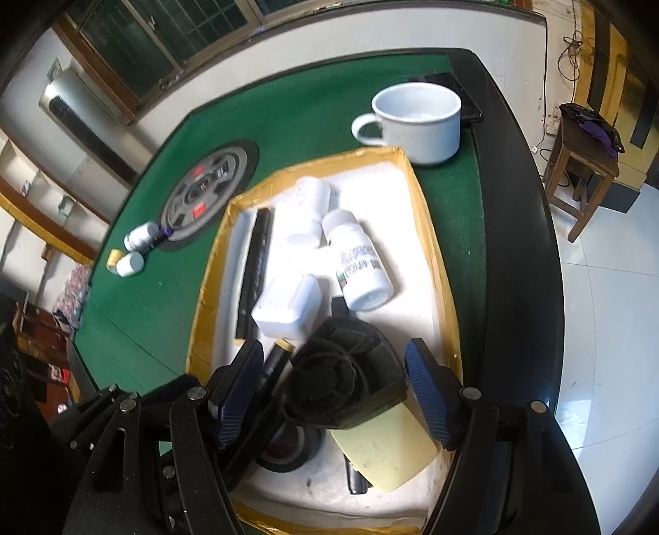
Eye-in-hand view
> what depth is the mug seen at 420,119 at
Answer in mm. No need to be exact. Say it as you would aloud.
one hundred sixty-six millimetres
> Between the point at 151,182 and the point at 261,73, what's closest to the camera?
the point at 151,182
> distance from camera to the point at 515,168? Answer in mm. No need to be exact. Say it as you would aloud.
one hundred eighty-five millimetres
